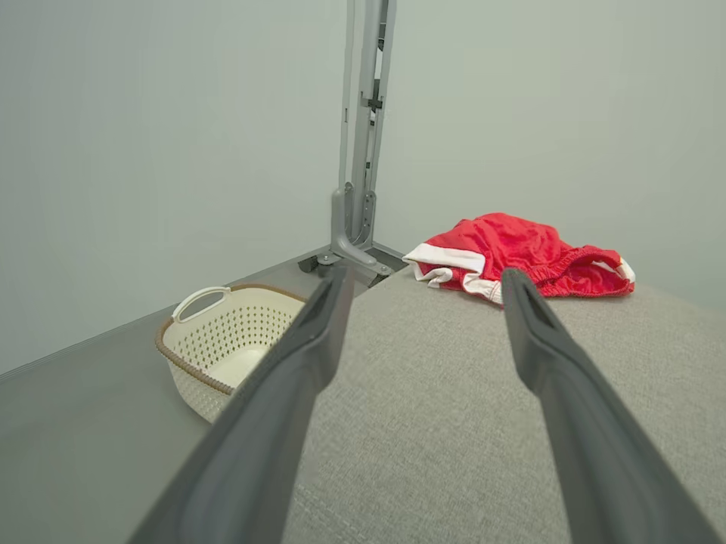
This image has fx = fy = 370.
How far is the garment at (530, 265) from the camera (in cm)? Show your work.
Physical size ≈ 25.8 cm
Endpoints: (427, 240), (631, 291)
Size in pixels = sqrt((631 - 427)^2 + (291 - 240)^2) = 210 px
Depth = focal length * physical size / size in pixels = 370 * 25.8 / 210 = 45.5 cm
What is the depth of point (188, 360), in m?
0.651
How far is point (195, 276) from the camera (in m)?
0.768
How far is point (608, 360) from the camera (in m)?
0.344
